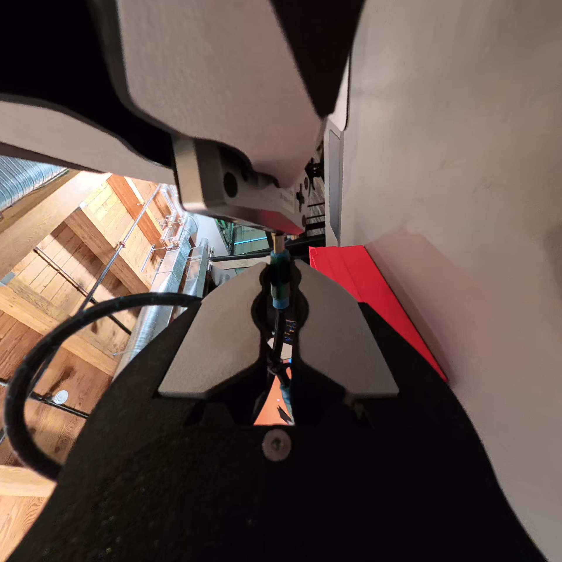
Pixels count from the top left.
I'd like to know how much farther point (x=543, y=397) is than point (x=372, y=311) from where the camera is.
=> 6.5 cm
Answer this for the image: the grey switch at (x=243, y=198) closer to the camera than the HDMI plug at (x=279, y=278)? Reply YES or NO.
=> YES
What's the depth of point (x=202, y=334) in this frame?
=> 8.0 cm
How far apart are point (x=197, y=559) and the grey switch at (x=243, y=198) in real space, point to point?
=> 8.0 cm
